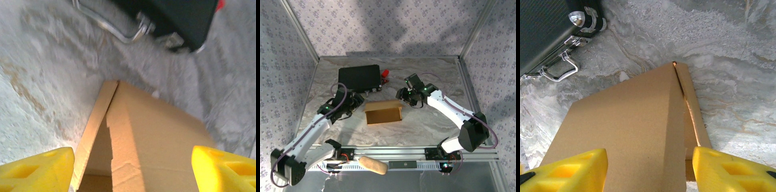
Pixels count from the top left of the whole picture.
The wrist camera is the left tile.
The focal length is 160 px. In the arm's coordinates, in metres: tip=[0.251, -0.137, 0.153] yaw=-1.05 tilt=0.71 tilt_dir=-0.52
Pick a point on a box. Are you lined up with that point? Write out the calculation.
Box: at (160, 136)
Going straight down, the gripper lands at: (68, 113)
Offset right in the image ≈ 0.081 m
Offset up in the image ≈ -0.022 m
Image right, in the arm's axes = (cos(yaw), sin(yaw)) = (cos(-1.05), sin(-1.05)) = (0.498, -0.867)
Image up, in the arm's axes = (-sin(yaw), cos(yaw)) = (0.867, 0.498)
Move = offset right × image right + offset up × image up = 0.081 × (0.498, -0.867) + (-0.022) × (0.867, 0.498) = (0.021, -0.081) m
Goal = tip + move = (0.251, -0.137) + (0.021, -0.081) = (0.272, -0.218) m
Length of the move = √(0.021² + (-0.081)²) = 0.084 m
Lined up (within 0.02 m)? 0.084 ≥ 0.02, so no
